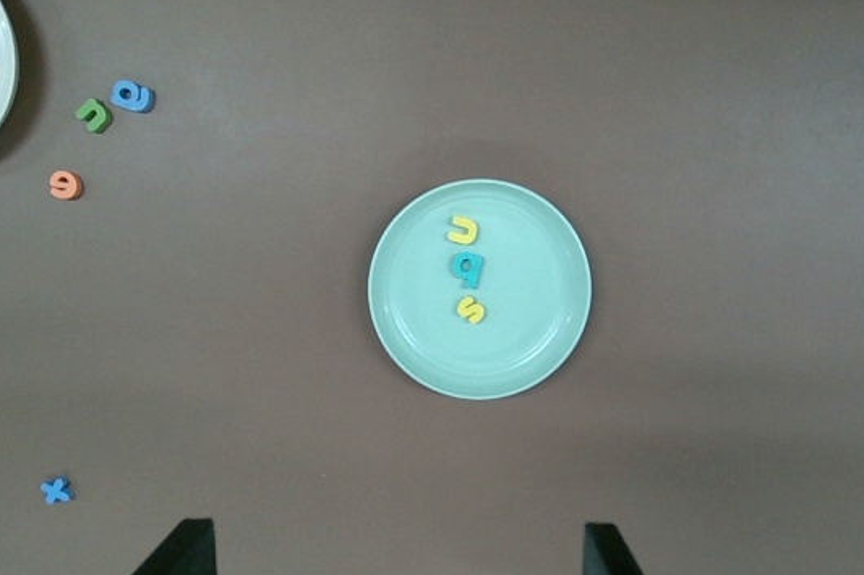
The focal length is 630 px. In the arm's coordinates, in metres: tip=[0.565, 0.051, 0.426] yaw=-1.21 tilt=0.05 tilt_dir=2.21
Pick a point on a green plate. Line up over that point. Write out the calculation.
Green plate: pixel (540, 293)
Spot straight below the gripper: (451, 314)
Gap right in the image ≈ 0.081 m
Gap up in the image ≈ 0.017 m
Image right, in the arm's axes = (cos(yaw), sin(yaw)) = (cos(-1.21), sin(-1.21)) = (0.353, -0.936)
Image up, in the arm's axes = (-sin(yaw), cos(yaw)) = (0.936, 0.353)
Move = gap right × image right + gap up × image up = 0.081 × (0.353, -0.936) + 0.017 × (0.936, 0.353) = (0.045, -0.070) m
Goal = tip + move = (0.565, 0.051) + (0.045, -0.070) = (0.610, -0.019) m
Distance to move = √(0.045² + (-0.070)²) = 0.083 m
Lined up already (within 0.02 m)? 0.083 ≥ 0.02, so no
